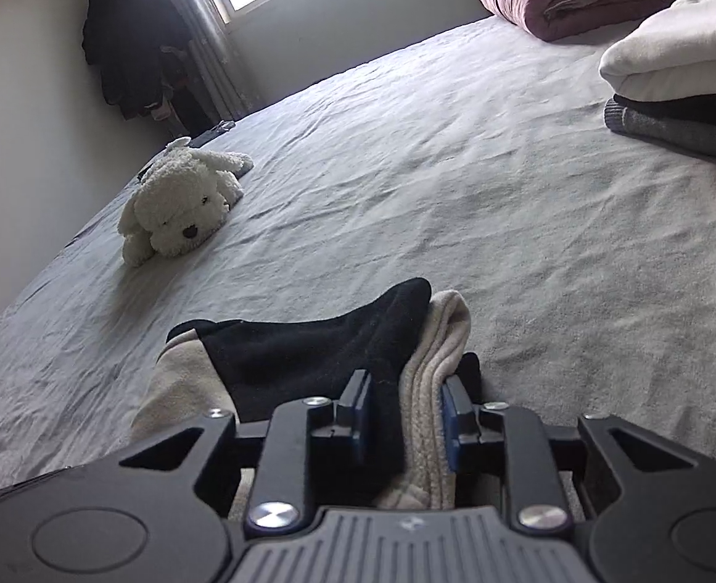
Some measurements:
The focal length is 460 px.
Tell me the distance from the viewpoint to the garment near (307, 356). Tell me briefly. Estimated at 20.3 centimetres.
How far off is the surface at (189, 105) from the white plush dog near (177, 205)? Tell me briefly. 231.5 centimetres or so.
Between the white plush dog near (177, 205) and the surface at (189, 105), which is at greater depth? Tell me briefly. Farther: the surface at (189, 105)
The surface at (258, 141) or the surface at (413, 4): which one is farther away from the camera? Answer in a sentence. The surface at (413, 4) is the more distant one.
